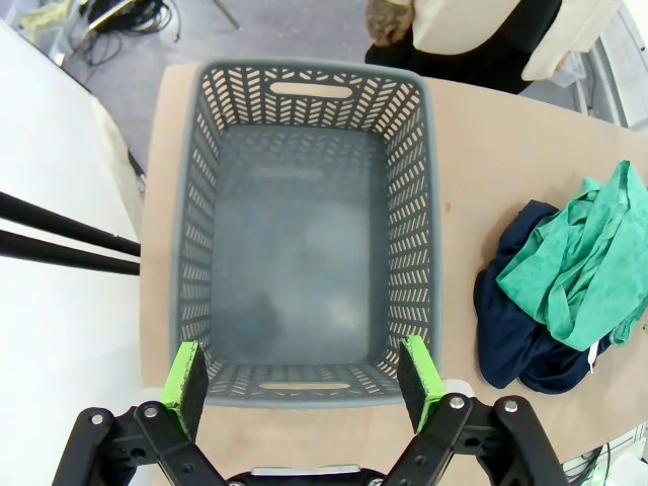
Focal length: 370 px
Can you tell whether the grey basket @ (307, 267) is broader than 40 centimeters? no
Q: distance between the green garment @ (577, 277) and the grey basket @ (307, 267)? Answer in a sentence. The green garment @ (577, 277) and the grey basket @ (307, 267) sit about 33.0 centimeters from each other.
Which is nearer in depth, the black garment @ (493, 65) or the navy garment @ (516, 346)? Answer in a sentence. For the black garment @ (493, 65) versus the navy garment @ (516, 346), closer to the camera is the navy garment.
